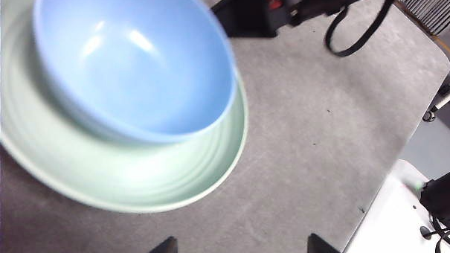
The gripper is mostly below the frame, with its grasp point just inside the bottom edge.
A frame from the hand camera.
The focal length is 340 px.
To get my fingers lined up with the plate near (127, 187), which way and how far do I move sideways? -> left: 9.7 cm
How far forward is the plate near (127, 187), measured from the fingertips along where the gripper points? -> 15.2 cm
